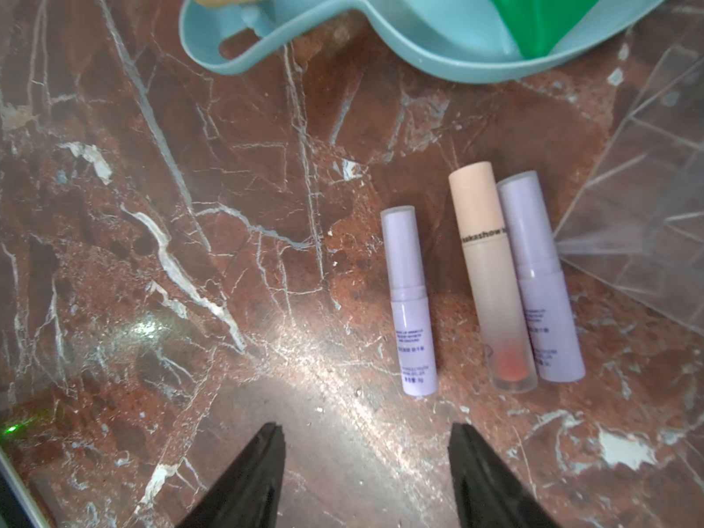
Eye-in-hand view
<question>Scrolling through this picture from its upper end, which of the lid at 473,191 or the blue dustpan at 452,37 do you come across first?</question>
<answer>the blue dustpan</answer>
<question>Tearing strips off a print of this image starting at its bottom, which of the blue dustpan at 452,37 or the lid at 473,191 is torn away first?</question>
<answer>the lid</answer>
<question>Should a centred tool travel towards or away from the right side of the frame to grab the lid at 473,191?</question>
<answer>towards</answer>
